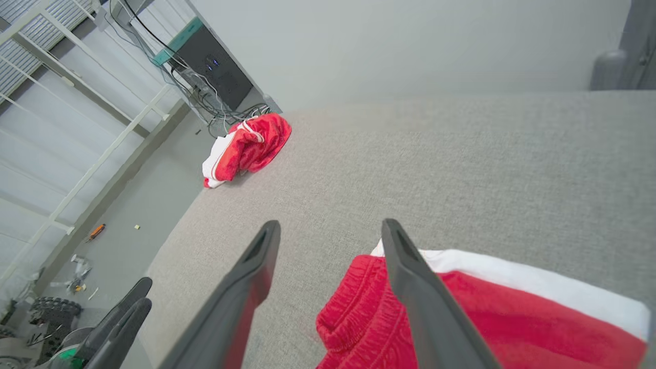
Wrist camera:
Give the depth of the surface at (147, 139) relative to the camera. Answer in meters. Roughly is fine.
~2.2m
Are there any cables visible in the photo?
Yes, there are cables.
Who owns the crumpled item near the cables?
The photo can't show who owns it, so I can't tell.
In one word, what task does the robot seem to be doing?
Folding
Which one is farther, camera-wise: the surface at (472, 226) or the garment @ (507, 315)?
The surface at (472, 226)
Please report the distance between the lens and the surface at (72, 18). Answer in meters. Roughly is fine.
~1.8m
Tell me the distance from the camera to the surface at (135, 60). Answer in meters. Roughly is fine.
~2.1m
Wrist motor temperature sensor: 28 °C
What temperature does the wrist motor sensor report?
28 °C
